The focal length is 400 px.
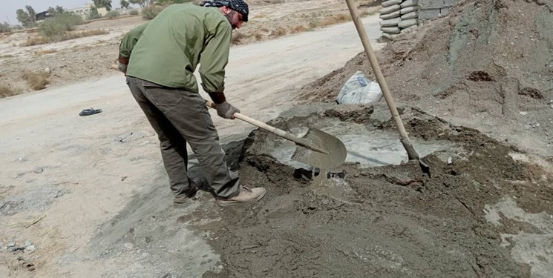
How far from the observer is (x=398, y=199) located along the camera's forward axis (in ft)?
9.44

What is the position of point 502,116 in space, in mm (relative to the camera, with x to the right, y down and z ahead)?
(2331, -238, 4121)

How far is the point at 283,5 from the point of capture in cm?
3922

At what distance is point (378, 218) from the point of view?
8.59 ft

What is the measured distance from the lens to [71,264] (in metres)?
2.85

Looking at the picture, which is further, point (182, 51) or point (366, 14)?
point (366, 14)

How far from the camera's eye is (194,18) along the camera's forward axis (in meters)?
2.62

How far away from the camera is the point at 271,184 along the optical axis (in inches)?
135

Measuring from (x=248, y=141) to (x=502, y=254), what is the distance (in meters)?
2.54

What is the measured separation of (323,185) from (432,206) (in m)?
0.78

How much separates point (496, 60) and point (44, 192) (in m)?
5.19

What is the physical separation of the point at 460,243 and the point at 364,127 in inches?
87.1

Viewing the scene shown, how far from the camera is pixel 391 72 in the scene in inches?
226

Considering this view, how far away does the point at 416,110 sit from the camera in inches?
175

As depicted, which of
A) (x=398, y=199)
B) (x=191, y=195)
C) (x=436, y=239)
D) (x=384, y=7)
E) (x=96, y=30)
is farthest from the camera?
(x=96, y=30)

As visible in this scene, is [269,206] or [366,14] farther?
[366,14]

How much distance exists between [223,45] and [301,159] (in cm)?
111

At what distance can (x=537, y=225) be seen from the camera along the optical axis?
2.51 metres

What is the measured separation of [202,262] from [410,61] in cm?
430

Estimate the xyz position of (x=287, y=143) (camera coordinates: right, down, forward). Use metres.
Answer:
(0.12, 0.05, 4.13)

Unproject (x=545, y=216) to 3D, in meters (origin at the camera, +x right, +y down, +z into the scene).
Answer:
(1.75, 0.50, 2.59)

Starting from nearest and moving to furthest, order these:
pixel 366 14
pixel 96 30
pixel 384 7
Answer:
pixel 384 7
pixel 366 14
pixel 96 30

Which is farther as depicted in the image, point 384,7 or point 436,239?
point 384,7
